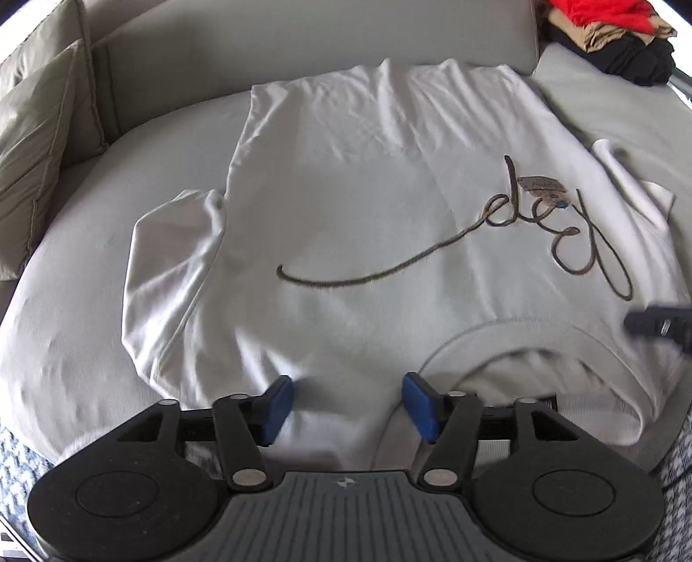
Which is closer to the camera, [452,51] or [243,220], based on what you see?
[243,220]

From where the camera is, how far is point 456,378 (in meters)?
0.15

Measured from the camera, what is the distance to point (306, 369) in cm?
16.9

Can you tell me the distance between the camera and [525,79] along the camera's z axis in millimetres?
431

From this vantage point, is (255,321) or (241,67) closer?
(255,321)

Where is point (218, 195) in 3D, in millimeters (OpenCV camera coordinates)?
(-107, -74, 260)

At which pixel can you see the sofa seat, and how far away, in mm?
[81, 276], 272 mm

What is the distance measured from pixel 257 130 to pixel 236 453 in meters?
0.39

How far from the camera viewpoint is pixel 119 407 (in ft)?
0.55

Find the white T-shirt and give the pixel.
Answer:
(367, 241)

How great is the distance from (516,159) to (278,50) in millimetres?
453

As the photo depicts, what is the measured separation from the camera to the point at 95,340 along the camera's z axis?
0.21 meters

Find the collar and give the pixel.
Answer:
(534, 346)

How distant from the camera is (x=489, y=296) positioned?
18.6cm

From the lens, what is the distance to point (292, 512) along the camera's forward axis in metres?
0.05

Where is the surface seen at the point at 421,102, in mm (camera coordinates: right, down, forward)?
(96, -235, 379)

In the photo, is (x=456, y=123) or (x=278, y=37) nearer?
(x=456, y=123)

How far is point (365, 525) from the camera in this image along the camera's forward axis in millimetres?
45

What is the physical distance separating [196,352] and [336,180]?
191 mm

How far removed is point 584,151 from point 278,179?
346 mm
